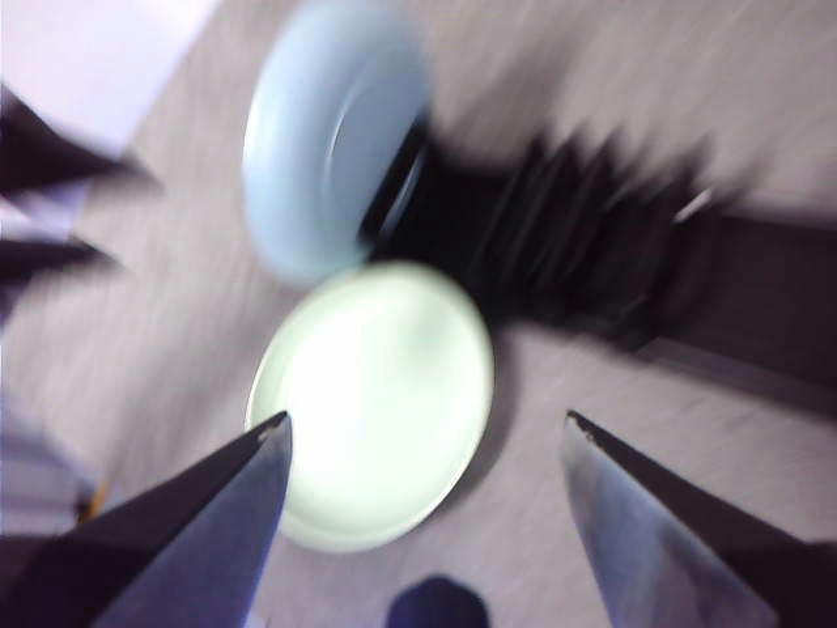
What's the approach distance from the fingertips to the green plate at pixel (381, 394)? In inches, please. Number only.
10.5
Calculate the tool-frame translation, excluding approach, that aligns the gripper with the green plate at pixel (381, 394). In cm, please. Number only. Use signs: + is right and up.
-3.4, -14.1
